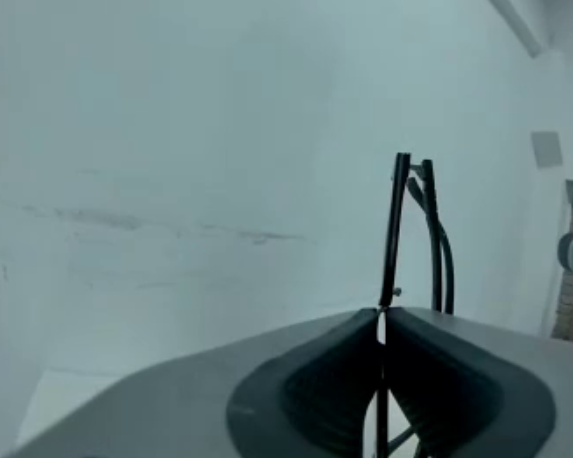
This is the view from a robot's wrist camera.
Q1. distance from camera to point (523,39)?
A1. The camera is 0.755 m from point (523,39).

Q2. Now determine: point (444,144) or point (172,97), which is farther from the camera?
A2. I think point (444,144).

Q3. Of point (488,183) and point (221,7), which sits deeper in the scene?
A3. Point (488,183) lies farther out.

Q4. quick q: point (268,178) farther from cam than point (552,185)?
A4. No.

